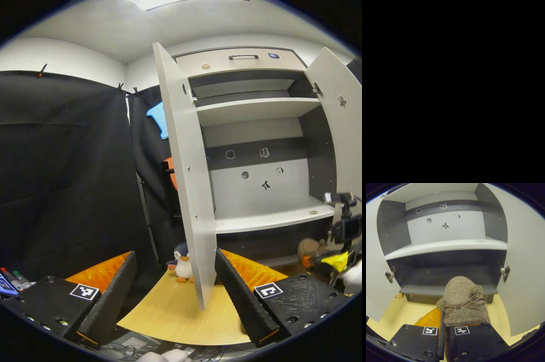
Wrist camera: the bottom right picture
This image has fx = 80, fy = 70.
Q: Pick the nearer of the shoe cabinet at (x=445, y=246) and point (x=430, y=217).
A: the shoe cabinet at (x=445, y=246)
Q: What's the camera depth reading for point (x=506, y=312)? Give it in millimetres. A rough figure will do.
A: 197 millimeters
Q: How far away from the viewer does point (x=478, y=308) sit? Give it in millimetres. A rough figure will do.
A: 102 millimeters
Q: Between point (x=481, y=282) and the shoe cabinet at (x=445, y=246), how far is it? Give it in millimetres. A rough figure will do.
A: 241 millimeters
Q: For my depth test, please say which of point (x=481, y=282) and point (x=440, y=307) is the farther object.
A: point (x=481, y=282)
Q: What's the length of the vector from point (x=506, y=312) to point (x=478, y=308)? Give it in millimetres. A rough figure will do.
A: 198 millimeters
